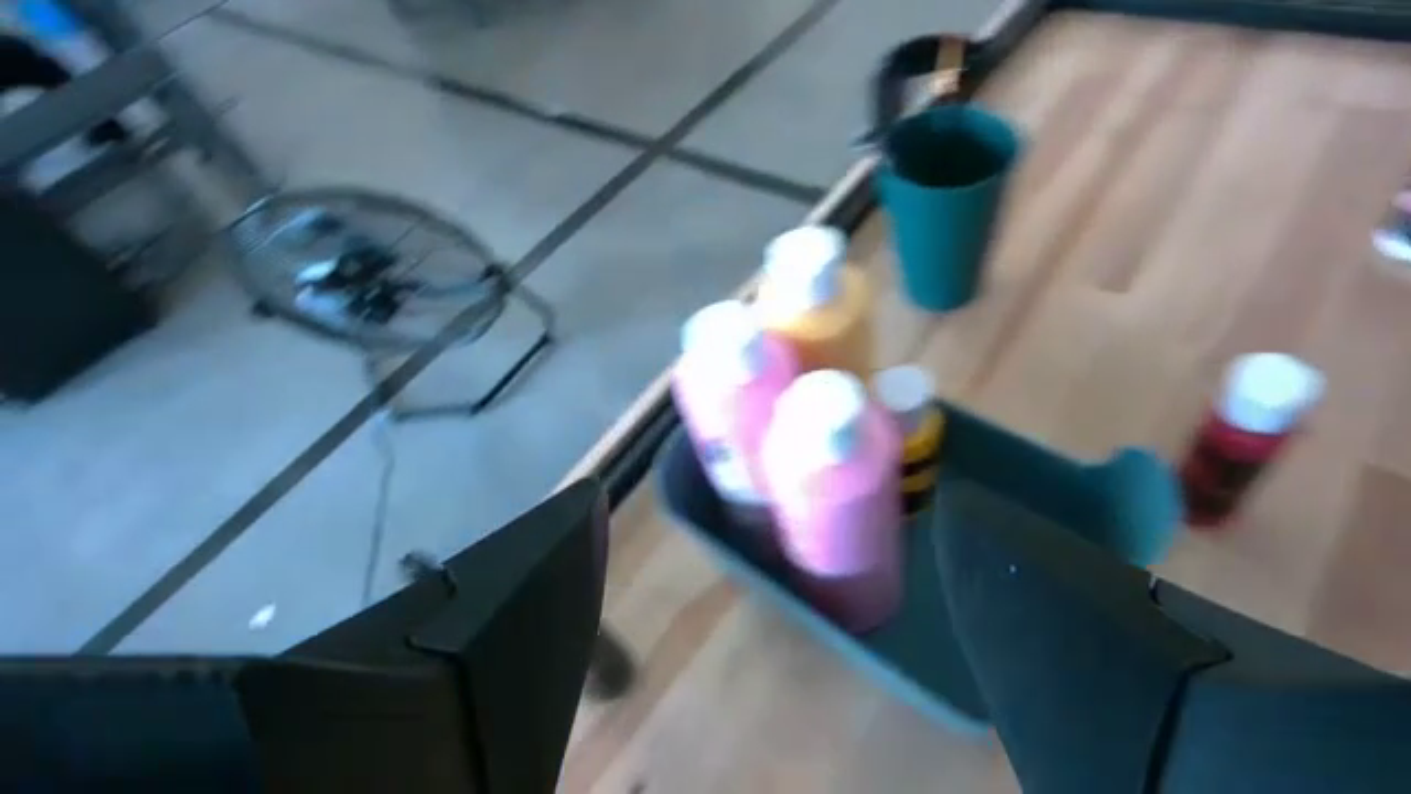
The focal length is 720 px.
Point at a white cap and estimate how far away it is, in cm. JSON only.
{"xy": [1271, 382], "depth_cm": 28.3}
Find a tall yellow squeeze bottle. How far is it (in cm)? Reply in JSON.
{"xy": [816, 294], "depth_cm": 29.3}
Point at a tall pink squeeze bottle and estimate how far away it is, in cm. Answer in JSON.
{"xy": [830, 455], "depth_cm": 24.7}
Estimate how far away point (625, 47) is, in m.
2.746
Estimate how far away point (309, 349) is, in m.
1.984
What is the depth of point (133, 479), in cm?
180.4
